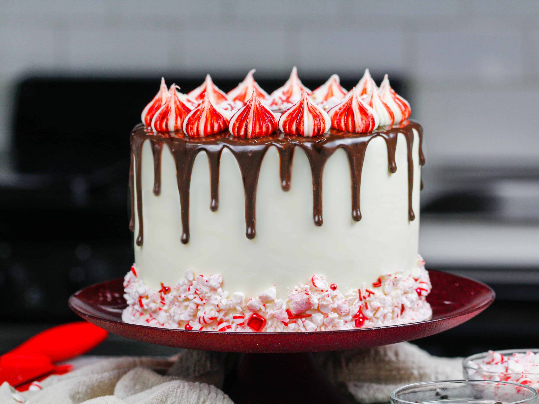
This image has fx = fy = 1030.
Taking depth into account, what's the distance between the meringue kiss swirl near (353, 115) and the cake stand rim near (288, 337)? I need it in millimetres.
149
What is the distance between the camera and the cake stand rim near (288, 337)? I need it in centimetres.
62.4
